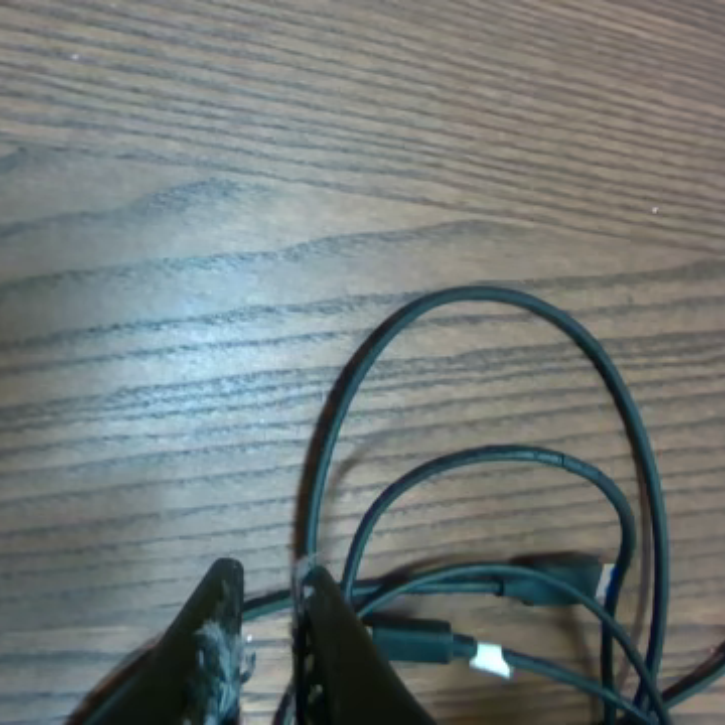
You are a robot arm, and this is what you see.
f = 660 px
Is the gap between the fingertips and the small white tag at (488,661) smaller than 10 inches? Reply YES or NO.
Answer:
YES
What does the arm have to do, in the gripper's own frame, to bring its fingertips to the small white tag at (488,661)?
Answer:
right: 2.5 inches; down: 3.8 inches; forward: 2.6 inches
